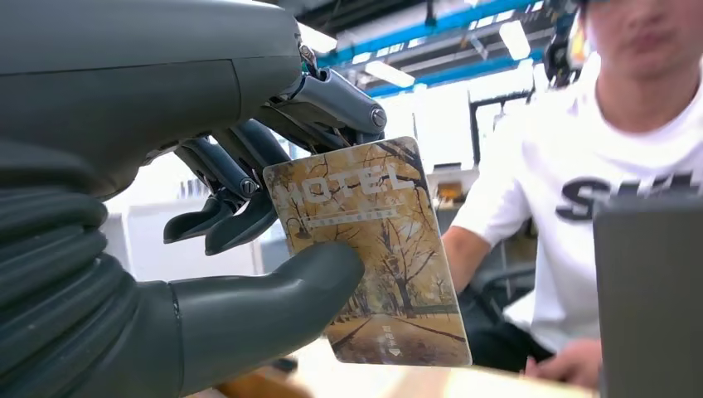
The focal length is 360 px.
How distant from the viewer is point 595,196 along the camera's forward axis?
22.28 inches

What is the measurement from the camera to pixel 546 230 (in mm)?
603

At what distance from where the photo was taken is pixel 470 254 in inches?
23.38

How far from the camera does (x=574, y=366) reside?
1.393 ft

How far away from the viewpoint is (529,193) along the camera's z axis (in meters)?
0.61

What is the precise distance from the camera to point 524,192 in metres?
0.62

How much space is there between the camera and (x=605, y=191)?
55.9 centimetres

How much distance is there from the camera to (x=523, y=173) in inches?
24.29
